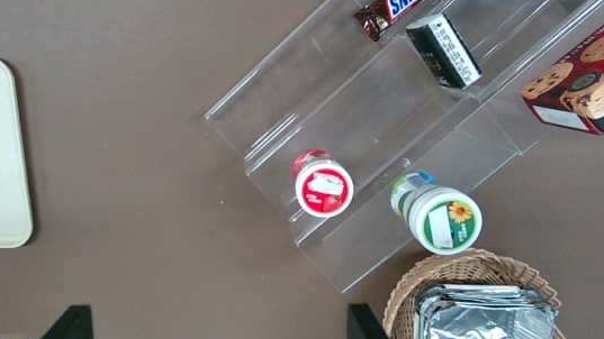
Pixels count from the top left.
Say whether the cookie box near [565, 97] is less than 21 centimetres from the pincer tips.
no
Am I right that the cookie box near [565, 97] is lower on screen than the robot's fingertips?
no
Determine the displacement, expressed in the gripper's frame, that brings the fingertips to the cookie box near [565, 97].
right 26.7 centimetres / up 7.8 centimetres / forward 20.9 centimetres
